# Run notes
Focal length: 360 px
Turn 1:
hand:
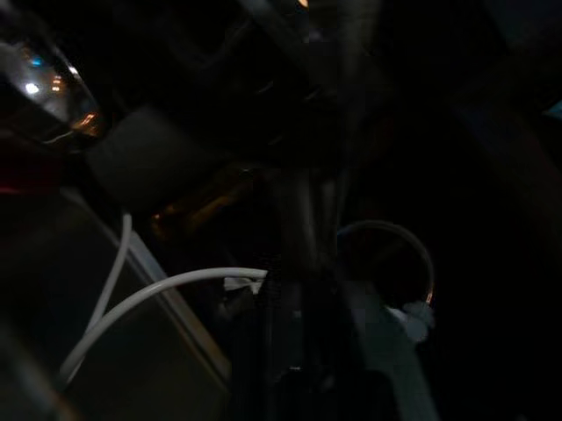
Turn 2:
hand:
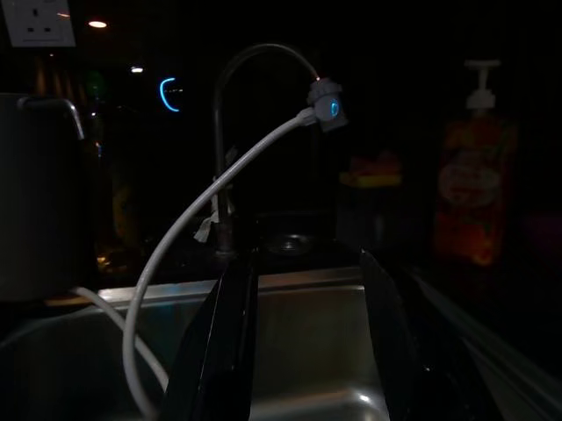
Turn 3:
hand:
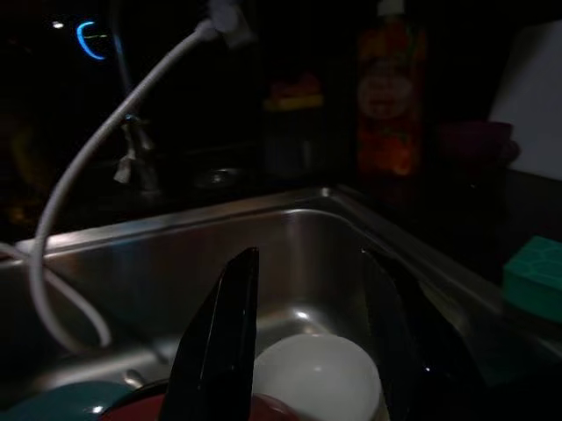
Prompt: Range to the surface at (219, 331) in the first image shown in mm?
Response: Roughly 490 mm

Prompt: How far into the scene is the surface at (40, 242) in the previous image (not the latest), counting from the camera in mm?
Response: Roughly 410 mm

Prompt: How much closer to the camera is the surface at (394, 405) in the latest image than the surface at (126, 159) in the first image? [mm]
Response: 343 mm

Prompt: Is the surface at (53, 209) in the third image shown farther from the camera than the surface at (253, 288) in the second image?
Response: Yes

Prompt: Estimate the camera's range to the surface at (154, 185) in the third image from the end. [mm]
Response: Roughly 429 mm

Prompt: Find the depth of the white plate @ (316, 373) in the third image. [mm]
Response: Roughly 414 mm

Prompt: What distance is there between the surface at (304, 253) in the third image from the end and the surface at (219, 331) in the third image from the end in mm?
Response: Roughly 447 mm

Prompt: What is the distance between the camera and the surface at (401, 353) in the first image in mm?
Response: Roughly 66 mm

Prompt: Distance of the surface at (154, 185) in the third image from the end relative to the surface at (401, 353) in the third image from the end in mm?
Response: Roughly 405 mm

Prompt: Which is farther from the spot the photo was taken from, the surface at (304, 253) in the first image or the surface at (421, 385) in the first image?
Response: The surface at (304, 253) in the first image

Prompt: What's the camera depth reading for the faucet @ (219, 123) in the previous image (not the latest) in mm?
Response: Roughly 492 mm

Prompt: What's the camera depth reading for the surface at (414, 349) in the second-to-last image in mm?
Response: Roughly 69 mm

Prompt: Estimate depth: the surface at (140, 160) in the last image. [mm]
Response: Roughly 477 mm

